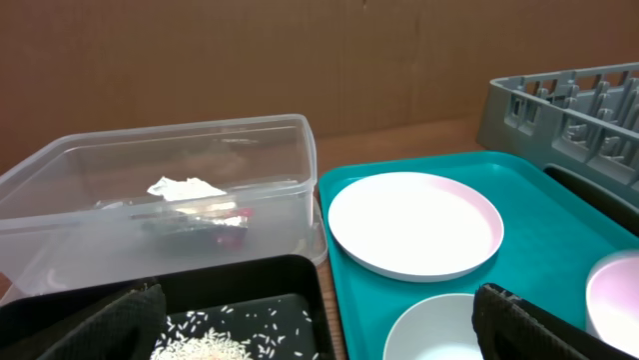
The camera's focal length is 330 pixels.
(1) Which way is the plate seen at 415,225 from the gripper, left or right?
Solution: Right, as far as I can tell.
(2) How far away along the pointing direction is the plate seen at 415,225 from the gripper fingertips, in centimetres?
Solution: About 24.1 cm.
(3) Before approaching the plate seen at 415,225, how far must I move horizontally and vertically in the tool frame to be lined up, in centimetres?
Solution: Move the gripper 10.9 cm right and 13.7 cm down.
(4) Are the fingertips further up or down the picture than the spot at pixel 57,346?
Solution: The fingertips are further up in the picture.
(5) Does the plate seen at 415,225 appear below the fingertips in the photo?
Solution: No.
